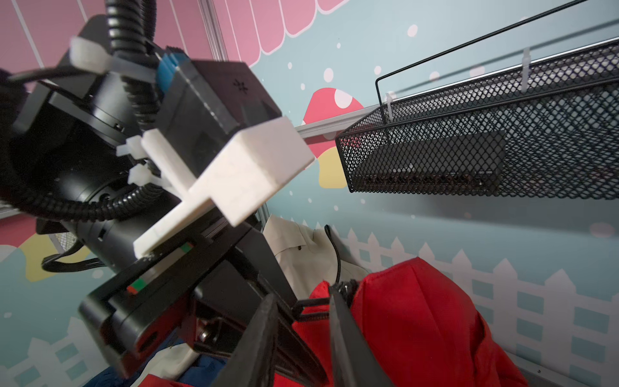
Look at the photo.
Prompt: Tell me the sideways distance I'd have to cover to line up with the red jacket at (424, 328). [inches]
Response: 2.7 in to the right

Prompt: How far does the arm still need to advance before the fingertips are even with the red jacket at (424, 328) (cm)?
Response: 1.5 cm

